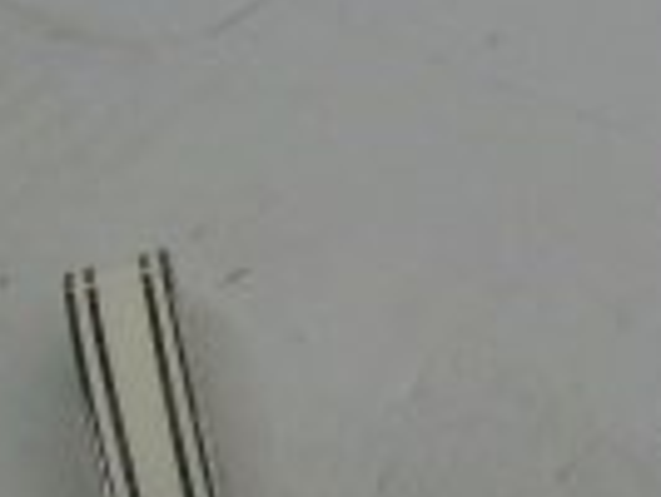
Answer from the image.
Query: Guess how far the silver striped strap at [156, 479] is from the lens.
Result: approx. 16.1 cm
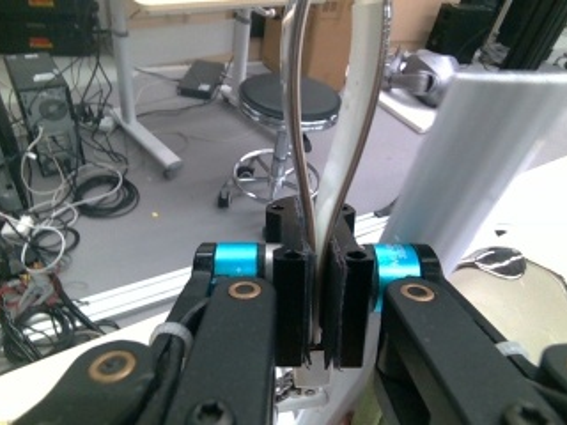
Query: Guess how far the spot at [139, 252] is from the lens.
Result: approx. 118.6 cm
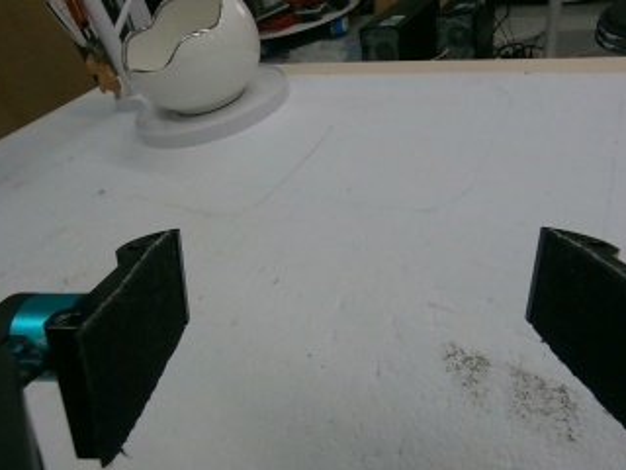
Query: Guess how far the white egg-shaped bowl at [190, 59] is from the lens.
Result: approx. 36.2 cm
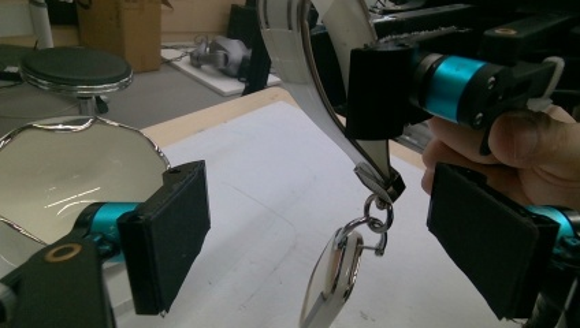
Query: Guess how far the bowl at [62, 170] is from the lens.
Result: approx. 26.4 cm
